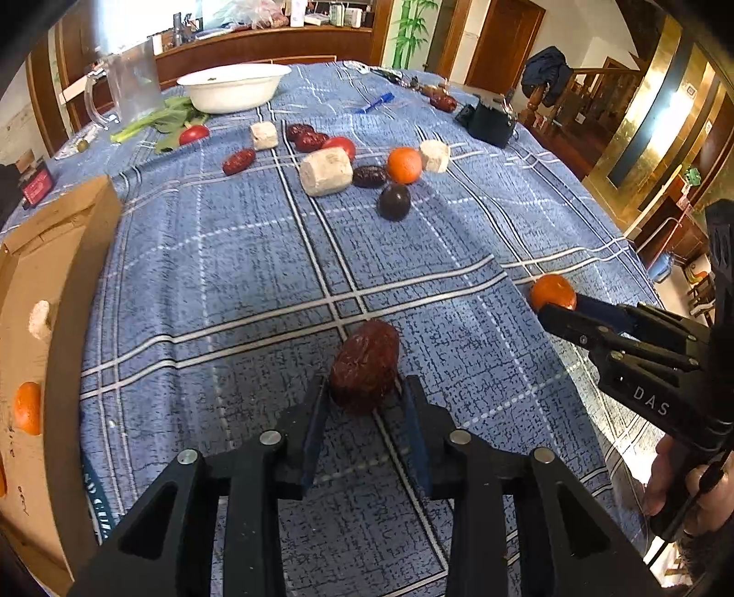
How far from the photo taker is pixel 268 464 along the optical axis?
63mm

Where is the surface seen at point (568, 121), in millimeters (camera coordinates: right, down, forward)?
(2183, -2015, 1928)

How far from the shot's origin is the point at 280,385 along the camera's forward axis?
0.414 ft

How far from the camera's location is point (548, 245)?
0.205 meters

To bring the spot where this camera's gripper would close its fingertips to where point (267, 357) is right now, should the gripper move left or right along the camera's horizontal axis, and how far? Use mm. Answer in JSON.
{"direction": "left", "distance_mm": 48}

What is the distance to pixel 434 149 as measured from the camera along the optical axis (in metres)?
0.222

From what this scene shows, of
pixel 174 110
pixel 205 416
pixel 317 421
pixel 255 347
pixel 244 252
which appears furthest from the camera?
pixel 174 110

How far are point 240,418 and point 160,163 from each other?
0.253 meters

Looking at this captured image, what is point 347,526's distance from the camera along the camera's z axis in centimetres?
9.7

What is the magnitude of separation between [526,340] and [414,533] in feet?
0.411

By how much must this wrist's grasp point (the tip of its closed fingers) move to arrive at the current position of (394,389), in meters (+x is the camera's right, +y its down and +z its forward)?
(0.014, 0.004, 0.002)

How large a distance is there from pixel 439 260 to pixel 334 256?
6.8cm

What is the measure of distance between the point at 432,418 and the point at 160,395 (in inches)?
5.03

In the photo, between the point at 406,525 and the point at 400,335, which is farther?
the point at 400,335

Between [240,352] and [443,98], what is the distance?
0.432 metres

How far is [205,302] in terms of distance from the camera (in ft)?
0.462

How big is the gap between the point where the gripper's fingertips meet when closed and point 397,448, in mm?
35

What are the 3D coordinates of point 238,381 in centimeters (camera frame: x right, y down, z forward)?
(-6.2, 3.5, 12.4)

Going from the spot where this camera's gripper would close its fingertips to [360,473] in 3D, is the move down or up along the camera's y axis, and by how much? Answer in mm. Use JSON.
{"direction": "down", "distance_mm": 38}

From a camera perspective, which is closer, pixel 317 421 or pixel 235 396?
pixel 317 421

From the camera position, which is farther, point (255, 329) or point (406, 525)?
point (255, 329)

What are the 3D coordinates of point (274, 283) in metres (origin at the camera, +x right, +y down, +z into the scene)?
(-0.052, -0.015, 0.153)

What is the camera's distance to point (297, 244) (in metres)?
0.170

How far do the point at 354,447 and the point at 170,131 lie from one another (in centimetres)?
39.4

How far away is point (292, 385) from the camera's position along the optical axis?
0.417 ft

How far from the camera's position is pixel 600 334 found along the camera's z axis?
109mm

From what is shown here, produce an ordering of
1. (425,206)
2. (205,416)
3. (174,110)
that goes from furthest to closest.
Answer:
(174,110), (425,206), (205,416)
